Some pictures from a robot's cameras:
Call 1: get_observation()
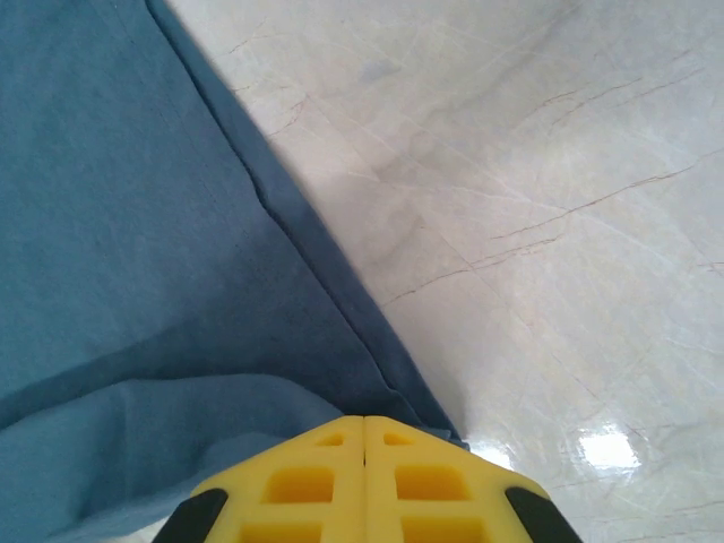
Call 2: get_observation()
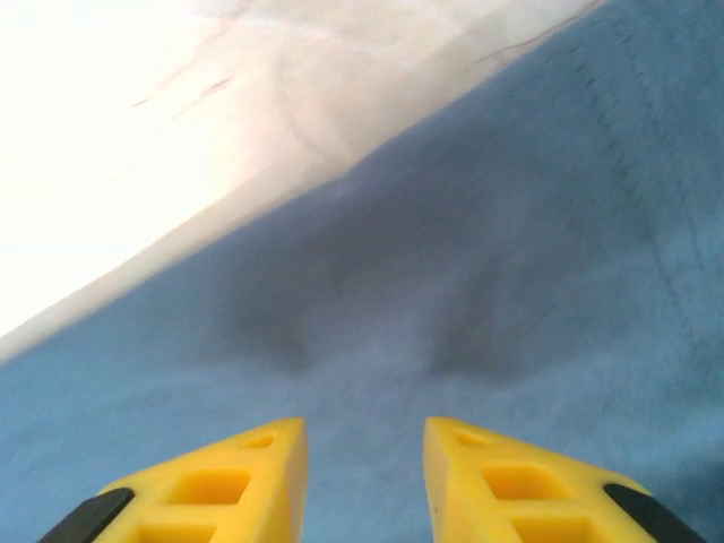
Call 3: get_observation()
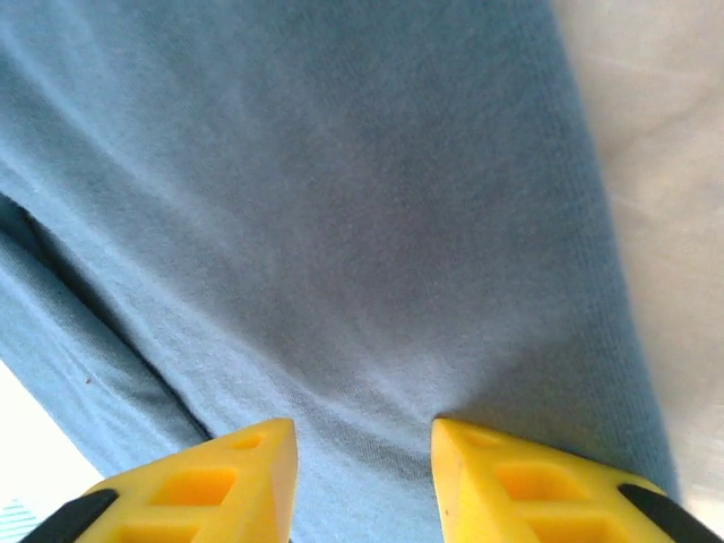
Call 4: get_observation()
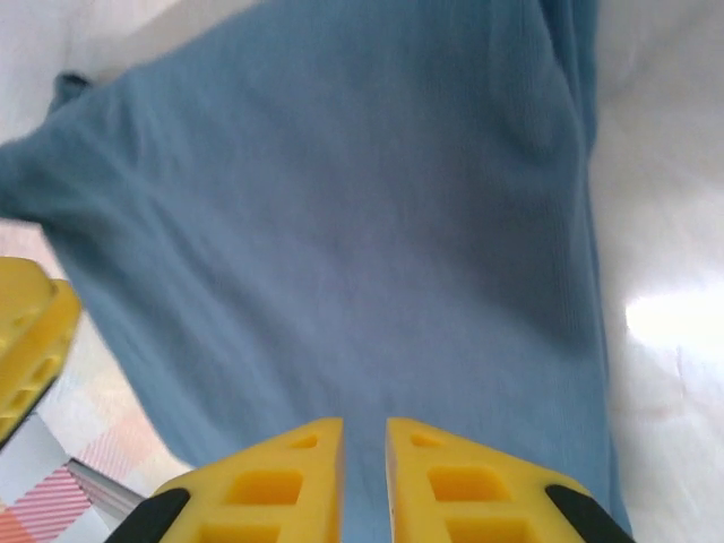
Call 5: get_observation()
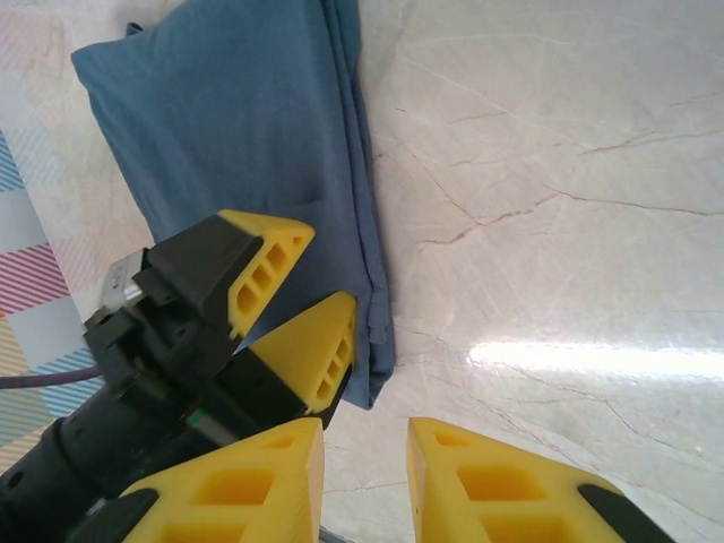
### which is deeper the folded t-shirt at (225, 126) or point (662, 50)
folded t-shirt at (225, 126)

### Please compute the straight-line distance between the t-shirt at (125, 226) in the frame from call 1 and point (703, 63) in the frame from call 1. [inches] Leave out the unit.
8.3

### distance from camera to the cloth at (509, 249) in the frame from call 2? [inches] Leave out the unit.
3.4

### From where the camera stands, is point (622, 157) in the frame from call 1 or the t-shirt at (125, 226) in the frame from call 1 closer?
point (622, 157) in the frame from call 1

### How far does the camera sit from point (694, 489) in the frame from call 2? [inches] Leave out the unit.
4.1

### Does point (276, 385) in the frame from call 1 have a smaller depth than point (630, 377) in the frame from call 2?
no

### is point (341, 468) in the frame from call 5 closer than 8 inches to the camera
no

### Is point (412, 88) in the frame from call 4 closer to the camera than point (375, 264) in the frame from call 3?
no

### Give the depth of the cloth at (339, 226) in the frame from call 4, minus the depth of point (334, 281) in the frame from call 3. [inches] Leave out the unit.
2.1

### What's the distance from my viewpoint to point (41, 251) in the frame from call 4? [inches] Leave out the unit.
11.9

